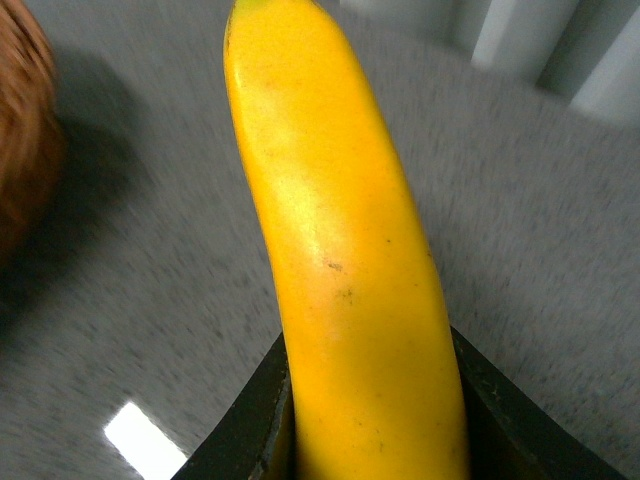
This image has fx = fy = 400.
1. Distance of the point at <126, 137> from the lens? A rough figure will do.
Looking through the camera, the point at <126, 137> is about 273 mm away.
2. Distance of the point at <255, 189> from the lens? A rough figure will do.
Looking through the camera, the point at <255, 189> is about 82 mm away.
3. Distance of the point at <609, 53> from the lens? A rough figure will do.
Looking through the camera, the point at <609, 53> is about 239 mm away.
4. Distance of the point at <280, 248> from the lens? A rough figure will do.
Looking through the camera, the point at <280, 248> is about 76 mm away.
